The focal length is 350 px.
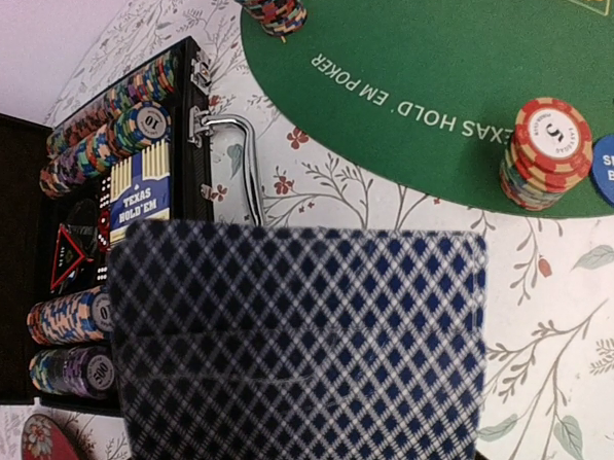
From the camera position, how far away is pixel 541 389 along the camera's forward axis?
0.143 meters

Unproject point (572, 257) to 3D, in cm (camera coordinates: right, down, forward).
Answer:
(14.5, 1.5, 15.3)

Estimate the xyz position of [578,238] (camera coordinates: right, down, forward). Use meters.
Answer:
(0.150, 0.005, 0.154)

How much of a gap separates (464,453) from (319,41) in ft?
0.896

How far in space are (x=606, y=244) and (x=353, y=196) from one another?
0.155 meters

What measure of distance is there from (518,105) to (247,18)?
0.250 m

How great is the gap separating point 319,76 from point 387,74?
0.050 m

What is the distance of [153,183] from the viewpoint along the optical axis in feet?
0.762

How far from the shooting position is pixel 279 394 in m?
0.048

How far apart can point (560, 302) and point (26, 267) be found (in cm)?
41.8

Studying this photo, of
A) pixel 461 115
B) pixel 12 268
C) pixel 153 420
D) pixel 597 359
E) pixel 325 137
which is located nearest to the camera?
pixel 153 420

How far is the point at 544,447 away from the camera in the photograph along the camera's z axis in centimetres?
13.2

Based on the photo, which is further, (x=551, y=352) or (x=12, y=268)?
(x=12, y=268)

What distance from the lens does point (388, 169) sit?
20.3 cm

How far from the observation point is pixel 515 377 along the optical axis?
15.0 centimetres

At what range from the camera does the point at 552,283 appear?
155 millimetres

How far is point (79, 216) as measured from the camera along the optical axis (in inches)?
11.17

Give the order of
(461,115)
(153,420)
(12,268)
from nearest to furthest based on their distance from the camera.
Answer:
1. (153,420)
2. (461,115)
3. (12,268)

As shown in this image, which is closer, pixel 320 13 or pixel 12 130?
pixel 320 13

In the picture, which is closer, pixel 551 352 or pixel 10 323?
pixel 551 352

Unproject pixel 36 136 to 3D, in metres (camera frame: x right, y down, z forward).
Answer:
(-0.301, -0.103, 0.301)

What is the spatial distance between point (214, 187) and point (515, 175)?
195 millimetres

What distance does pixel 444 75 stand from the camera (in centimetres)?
20.4
